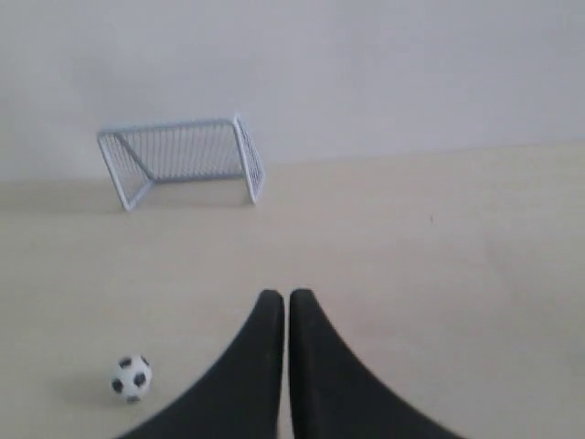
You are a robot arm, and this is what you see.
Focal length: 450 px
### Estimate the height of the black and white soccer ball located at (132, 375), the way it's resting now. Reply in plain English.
I'd say 3.7 centimeters.

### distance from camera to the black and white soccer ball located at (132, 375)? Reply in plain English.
Roughly 37.1 centimeters.

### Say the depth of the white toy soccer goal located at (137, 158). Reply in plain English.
71.2 centimeters from the camera.

